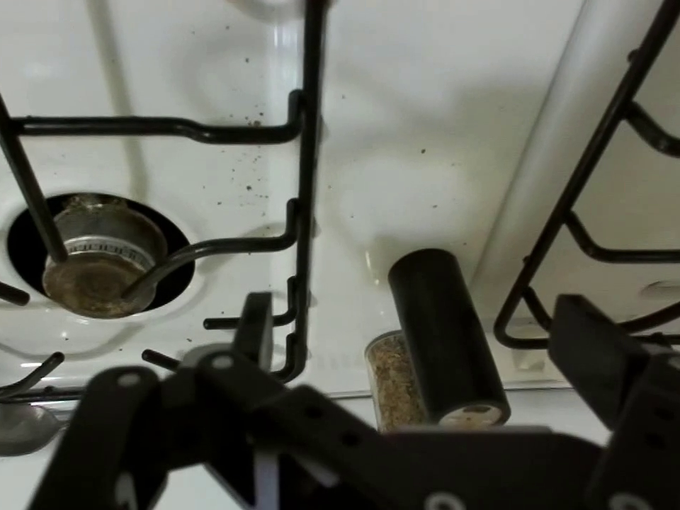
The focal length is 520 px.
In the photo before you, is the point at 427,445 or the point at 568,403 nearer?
the point at 427,445

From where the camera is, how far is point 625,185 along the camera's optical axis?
0.883 ft

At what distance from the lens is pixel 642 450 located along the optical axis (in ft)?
0.274

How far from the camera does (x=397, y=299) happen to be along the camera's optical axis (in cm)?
28.8

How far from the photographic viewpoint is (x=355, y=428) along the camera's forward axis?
0.288 feet

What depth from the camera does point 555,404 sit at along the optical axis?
401mm

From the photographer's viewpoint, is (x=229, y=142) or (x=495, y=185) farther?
(x=495, y=185)

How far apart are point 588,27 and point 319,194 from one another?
13.3cm

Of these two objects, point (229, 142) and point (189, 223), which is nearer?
point (229, 142)

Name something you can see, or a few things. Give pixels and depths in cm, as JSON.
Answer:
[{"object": "slim matte-black cylinder", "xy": [447, 333], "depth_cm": 26.0}]

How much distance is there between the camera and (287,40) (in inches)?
8.62

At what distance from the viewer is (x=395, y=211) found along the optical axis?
10.55 inches

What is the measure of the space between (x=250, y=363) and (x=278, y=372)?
0.254 metres

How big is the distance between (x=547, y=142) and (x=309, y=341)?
18.8 cm

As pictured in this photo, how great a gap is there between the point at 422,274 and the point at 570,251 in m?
0.086

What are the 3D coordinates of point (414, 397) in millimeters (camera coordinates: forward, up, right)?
(310, -84, 44)

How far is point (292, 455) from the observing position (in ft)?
0.286

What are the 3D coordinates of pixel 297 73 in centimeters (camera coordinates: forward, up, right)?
(23.0, 8.0, -1.9)
